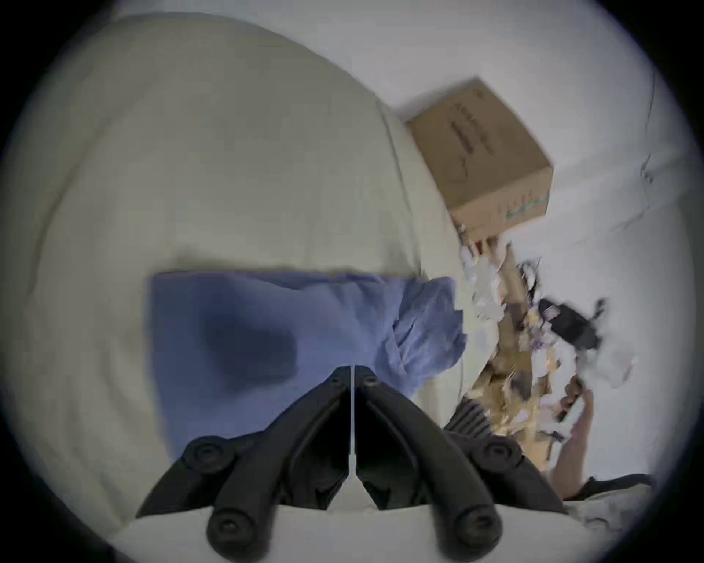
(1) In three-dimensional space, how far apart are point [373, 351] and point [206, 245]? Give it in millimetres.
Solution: Around 188 mm.
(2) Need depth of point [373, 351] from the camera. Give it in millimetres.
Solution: I'd estimate 216 mm.
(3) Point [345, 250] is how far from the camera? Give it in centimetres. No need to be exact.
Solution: 24 cm, roughly.
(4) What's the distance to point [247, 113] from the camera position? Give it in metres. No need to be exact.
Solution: It's about 0.18 m away.
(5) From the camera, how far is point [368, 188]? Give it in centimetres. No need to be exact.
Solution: Roughly 32 cm from the viewpoint.
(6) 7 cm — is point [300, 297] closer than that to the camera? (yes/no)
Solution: No
